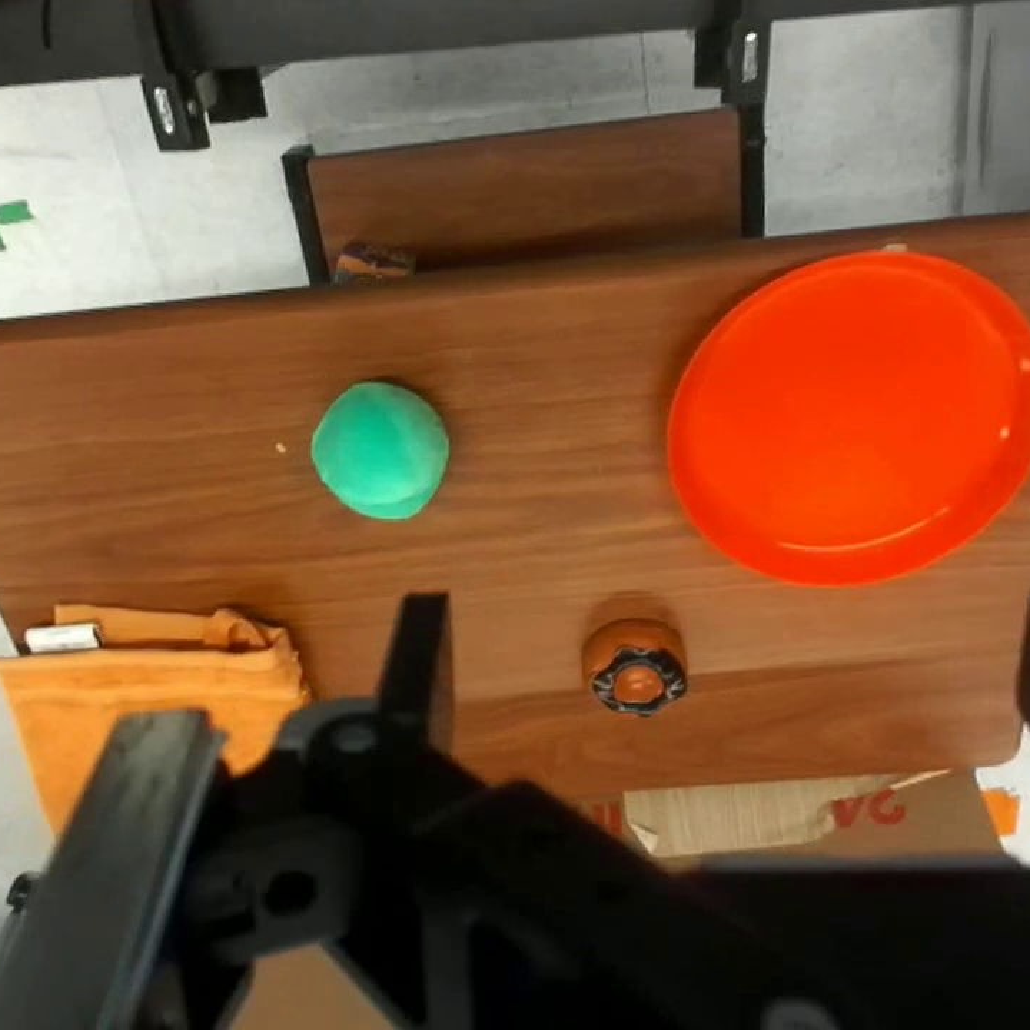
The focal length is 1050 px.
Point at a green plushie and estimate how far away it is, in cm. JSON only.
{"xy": [378, 449], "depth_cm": 48.3}
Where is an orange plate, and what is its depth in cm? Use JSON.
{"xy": [859, 421], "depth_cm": 53.6}
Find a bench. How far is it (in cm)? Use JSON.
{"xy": [527, 558], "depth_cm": 58.7}
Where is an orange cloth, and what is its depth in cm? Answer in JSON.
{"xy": [139, 684], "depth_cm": 60.8}
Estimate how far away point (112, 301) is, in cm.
130.7
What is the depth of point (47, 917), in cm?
8.8
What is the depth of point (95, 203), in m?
1.244
